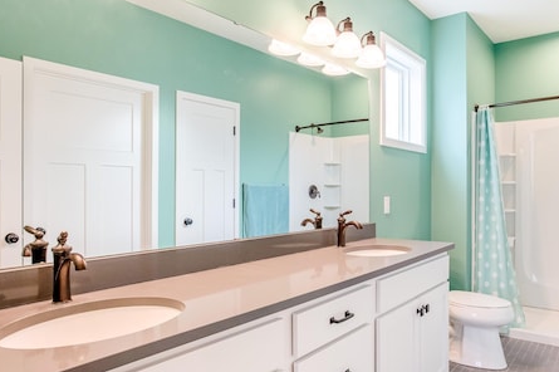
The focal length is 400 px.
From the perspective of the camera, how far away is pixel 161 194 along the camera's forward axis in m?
1.44

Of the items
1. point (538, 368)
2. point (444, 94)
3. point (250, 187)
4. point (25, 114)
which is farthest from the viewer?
point (444, 94)

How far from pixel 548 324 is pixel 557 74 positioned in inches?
83.9

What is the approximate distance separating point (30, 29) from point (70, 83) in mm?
158

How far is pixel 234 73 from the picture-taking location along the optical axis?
5.58ft

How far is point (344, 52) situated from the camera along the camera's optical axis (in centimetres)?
207

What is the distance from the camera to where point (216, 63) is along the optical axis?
1.63 m

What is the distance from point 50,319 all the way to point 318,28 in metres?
1.56

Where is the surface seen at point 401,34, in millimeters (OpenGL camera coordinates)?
(856, 1060, -2725)

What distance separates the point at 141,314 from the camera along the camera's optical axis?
1.15 meters

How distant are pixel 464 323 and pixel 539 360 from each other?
0.60 metres

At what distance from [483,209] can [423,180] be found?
53 cm

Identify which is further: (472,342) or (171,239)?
(472,342)

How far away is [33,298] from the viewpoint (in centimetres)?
115

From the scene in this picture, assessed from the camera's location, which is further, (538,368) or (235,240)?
(538,368)

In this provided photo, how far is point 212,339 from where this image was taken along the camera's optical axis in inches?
37.4

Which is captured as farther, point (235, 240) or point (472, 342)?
point (472, 342)

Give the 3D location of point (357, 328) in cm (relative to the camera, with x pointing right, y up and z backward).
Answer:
(29, -52, -143)

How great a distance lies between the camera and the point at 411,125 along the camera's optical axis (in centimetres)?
292

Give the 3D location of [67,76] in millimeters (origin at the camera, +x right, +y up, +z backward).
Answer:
(-599, 314, -1227)

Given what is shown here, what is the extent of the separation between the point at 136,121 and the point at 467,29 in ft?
8.97

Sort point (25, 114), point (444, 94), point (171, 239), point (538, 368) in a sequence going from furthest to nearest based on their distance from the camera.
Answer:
point (444, 94), point (538, 368), point (171, 239), point (25, 114)

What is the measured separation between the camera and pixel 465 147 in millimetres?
2931
